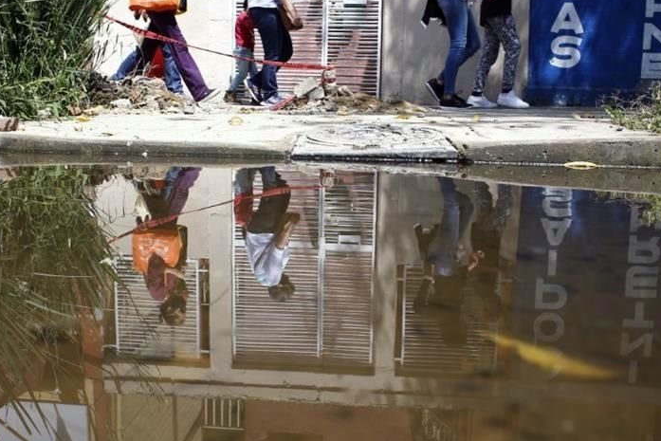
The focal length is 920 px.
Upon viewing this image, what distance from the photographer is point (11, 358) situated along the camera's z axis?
2325mm

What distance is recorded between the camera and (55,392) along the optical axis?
2155mm

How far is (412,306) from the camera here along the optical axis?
2.87 m

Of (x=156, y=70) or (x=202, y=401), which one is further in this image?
(x=156, y=70)

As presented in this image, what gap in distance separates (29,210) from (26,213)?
92 mm

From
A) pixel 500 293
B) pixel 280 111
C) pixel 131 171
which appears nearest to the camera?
pixel 500 293

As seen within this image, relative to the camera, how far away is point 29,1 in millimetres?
6540

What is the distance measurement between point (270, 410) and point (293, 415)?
0.06 metres

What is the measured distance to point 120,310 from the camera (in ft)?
9.06

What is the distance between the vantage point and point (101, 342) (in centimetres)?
249

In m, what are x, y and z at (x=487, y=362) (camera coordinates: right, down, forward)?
(0.41, 0.37, 2.38)

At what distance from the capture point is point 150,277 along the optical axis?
10.2ft

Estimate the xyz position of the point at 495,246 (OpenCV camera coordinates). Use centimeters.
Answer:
(65, 10, 363)

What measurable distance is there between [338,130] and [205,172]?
119 centimetres

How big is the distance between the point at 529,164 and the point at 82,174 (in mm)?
2744

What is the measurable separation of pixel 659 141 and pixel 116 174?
3342 mm

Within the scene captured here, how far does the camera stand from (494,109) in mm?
8507

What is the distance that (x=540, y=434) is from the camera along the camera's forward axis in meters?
1.93

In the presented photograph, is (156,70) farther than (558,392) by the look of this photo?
Yes

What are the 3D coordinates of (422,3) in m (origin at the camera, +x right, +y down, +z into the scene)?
(0.95, -2.23, 9.38)

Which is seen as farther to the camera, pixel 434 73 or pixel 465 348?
pixel 434 73

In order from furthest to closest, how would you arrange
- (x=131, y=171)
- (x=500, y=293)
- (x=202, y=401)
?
1. (x=131, y=171)
2. (x=500, y=293)
3. (x=202, y=401)

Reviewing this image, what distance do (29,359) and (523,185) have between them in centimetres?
335
